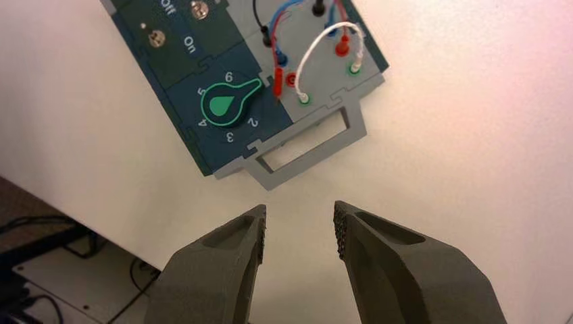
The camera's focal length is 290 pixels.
**Question:** Can you tell how far the green knob at pixel (226, 104) is from the camera (cm)? Leave out the unit.
**Answer:** 27.6

**Question:** Can you tell how far pixel (380, 256) is from the camera (cm)? Leave out the unit.
**Answer:** 8.8

**Question:** Can you tell how far pixel (273, 64) is from the camera (cm)? Leave out the unit.
**Answer:** 28.9

**Question:** Can you tell how far pixel (153, 140) is from the camera (cm)? Leave out the unit.
**Answer:** 39.6

